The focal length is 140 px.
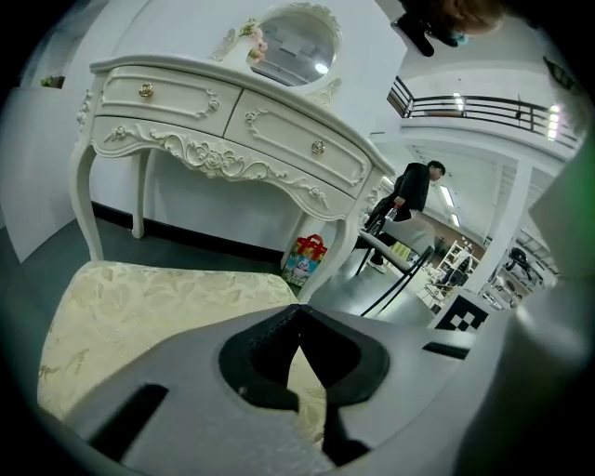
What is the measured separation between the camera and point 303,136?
0.275 m

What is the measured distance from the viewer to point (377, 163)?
34.5 centimetres

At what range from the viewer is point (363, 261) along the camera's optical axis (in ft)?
4.193

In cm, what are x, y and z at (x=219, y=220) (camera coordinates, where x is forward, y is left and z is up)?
(72.8, 43.3, 8.2)

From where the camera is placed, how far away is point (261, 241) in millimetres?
867

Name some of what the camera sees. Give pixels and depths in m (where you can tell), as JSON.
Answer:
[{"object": "small colourful box", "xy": [304, 260], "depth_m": 0.766}, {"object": "person", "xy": [409, 191]}, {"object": "white carved dressing table", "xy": [223, 129], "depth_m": 0.236}]

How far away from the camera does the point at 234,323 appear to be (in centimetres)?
7.5

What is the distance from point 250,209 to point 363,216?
1.901 feet

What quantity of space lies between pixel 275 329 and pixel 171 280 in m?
0.159

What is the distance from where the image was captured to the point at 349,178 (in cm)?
34.0

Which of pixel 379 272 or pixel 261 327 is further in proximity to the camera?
pixel 379 272

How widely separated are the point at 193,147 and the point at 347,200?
404 millimetres

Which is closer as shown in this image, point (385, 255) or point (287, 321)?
point (287, 321)

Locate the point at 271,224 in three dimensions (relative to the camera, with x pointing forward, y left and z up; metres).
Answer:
(0.830, 0.155, 0.065)

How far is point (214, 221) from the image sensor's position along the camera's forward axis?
2.365 feet

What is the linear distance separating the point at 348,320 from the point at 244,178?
1.061 ft

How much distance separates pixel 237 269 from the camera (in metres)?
0.771

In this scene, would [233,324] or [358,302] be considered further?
[358,302]
